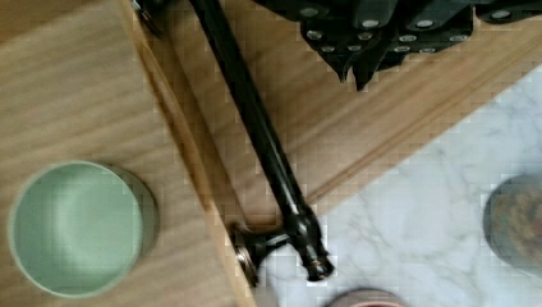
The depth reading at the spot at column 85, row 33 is 38.9 centimetres.
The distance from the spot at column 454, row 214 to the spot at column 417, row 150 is 7.6 centimetres.
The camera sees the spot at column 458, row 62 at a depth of 39.0 centimetres.
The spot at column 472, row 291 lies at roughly 39.7 centimetres from the camera.
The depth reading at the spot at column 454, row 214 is 39.7 centimetres.
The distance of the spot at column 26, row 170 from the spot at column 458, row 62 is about 43.7 centimetres.
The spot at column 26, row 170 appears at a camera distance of 38.7 centimetres.
